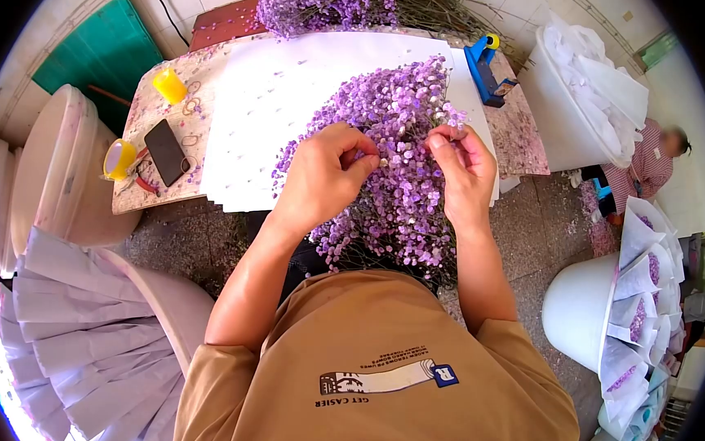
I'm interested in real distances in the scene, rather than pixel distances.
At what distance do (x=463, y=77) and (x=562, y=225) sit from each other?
1477mm

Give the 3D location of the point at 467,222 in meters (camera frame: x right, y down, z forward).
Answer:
(0.134, 0.001, 0.272)

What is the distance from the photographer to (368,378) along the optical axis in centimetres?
21.5

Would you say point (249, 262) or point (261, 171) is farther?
point (261, 171)

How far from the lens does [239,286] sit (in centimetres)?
26.2

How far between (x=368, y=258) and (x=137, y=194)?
22.60 inches

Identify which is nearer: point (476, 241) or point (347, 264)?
point (476, 241)

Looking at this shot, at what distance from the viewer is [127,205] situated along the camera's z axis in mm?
444

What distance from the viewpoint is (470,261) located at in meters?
0.314

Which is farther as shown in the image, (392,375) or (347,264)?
(347,264)

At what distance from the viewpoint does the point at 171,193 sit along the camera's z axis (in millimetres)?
454

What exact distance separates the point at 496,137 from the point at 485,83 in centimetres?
15.9

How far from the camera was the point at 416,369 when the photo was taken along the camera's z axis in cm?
21.8

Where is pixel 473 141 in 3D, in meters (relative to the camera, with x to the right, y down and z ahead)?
(0.135, -0.089, 0.247)

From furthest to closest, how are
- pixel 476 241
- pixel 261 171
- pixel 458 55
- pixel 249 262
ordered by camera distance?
pixel 458 55 → pixel 261 171 → pixel 476 241 → pixel 249 262

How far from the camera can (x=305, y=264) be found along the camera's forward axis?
41.0cm

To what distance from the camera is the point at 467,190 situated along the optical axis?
0.821 ft

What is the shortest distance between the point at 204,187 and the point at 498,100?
0.749 meters

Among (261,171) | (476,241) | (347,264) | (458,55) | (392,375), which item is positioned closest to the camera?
(392,375)

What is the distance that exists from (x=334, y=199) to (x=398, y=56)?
0.533 meters

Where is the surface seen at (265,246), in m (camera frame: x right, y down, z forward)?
(-0.090, 0.026, 0.249)

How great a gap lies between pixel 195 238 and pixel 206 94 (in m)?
0.783

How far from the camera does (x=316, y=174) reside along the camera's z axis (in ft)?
0.757
